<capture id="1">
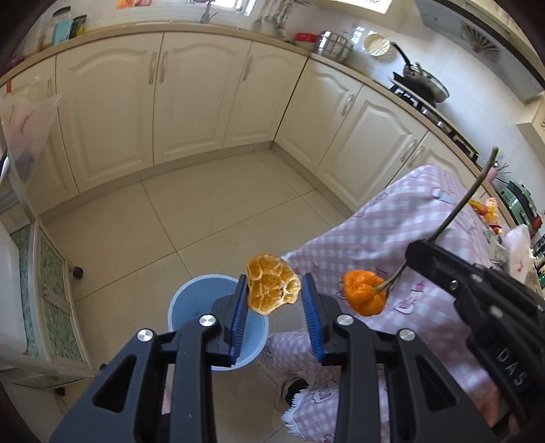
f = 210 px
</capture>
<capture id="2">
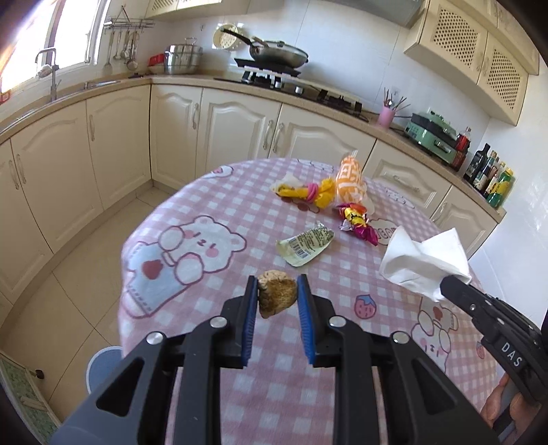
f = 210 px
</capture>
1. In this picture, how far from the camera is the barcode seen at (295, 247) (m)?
0.226
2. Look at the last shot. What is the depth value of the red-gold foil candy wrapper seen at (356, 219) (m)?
0.252
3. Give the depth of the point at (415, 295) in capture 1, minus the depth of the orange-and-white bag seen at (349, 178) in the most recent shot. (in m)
-0.108
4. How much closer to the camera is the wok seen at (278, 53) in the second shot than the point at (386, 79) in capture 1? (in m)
0.315
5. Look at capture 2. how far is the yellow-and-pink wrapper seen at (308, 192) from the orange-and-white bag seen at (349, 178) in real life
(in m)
0.085
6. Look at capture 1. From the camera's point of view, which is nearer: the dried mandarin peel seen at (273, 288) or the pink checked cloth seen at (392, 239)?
dried mandarin peel
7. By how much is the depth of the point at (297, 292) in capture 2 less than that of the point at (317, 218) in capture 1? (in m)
1.081
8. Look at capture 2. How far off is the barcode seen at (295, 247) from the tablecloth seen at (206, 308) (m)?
0.114
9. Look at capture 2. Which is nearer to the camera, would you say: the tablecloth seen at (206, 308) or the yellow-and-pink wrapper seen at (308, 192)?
tablecloth
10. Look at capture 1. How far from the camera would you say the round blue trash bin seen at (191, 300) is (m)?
0.511
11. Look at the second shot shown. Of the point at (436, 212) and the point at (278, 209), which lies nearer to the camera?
point at (278, 209)
